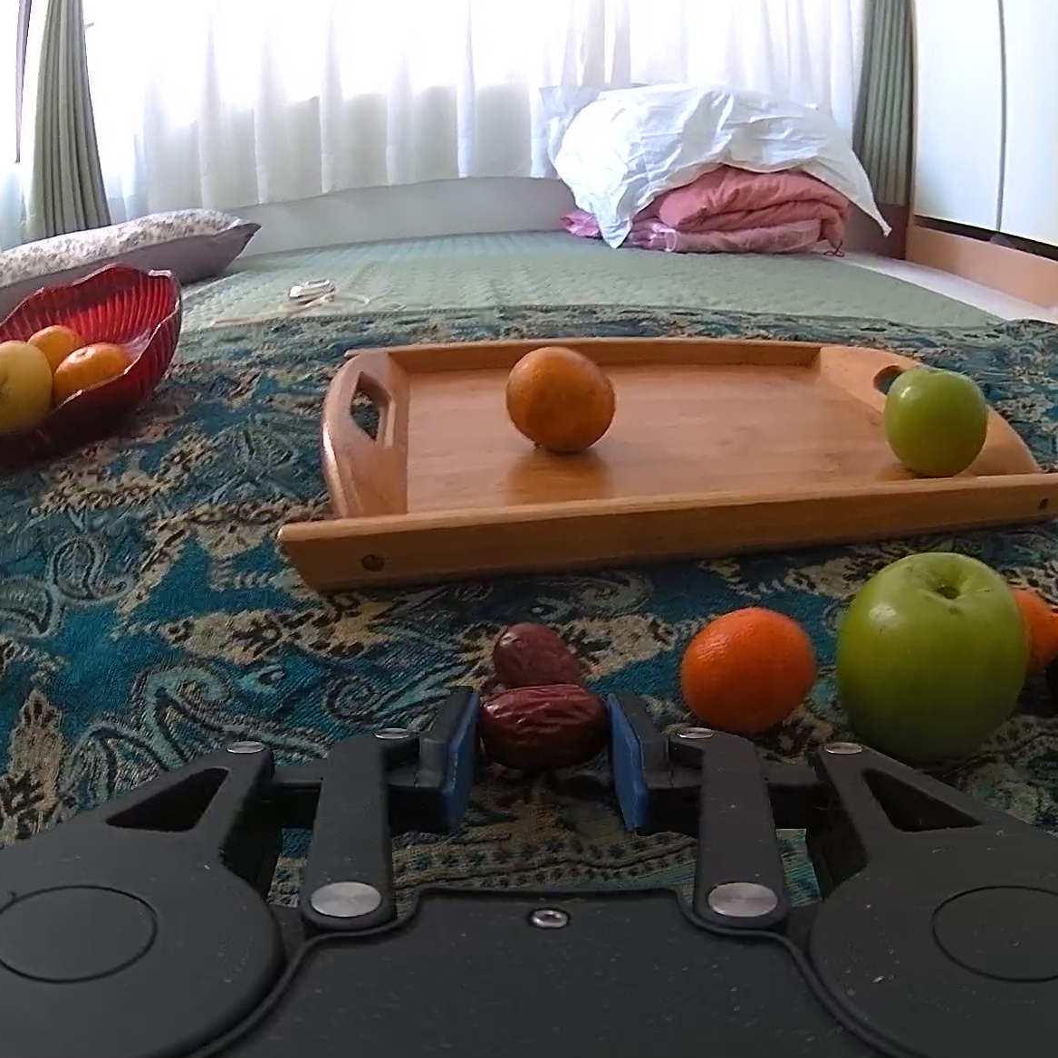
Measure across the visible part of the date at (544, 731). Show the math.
Physical size ~ 1.8 cm
Edges: (541, 685), (547, 770)
Apparent size = sqrt((547 - 541)**2 + (770 - 685)**2) = 85 px
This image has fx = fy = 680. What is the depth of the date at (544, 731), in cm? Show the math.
Depth = focal length * physical size / apparent size = 680 * 1.8 / 85 = 14.4 cm
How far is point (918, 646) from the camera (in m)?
0.15
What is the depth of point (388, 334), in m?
0.56
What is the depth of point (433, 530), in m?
0.23
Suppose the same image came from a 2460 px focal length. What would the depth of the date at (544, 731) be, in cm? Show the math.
Depth = focal length * physical size / apparent size = 2460 * 1.8 / 85 = 52.1 cm
